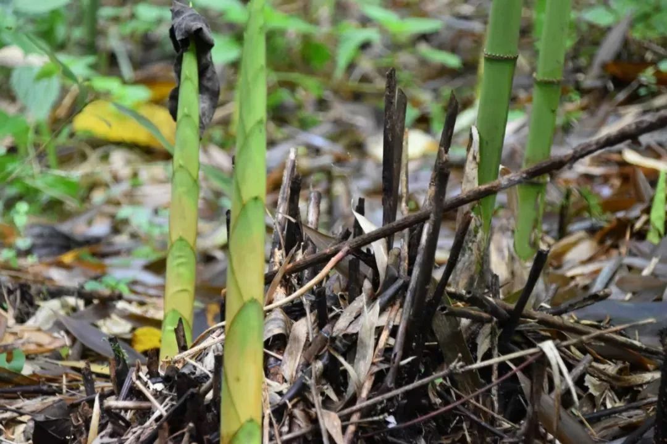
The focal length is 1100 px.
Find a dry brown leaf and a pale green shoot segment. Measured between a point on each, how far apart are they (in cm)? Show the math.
Dry brown leaf: at (366, 343), depth ≈ 92.1 cm
Pale green shoot segment: at (184, 209), depth ≈ 97.8 cm
Offset in the image plane ≈ 19.6 cm
Depth offset = 97.8 - 92.1 = 5.7 cm
Straight-line distance = √(offset in the image plane² + depth offset²) = √(19.6² + 5.7²) = 20.4 cm
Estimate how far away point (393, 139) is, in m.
0.959
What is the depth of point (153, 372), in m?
0.957
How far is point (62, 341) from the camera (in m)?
1.261
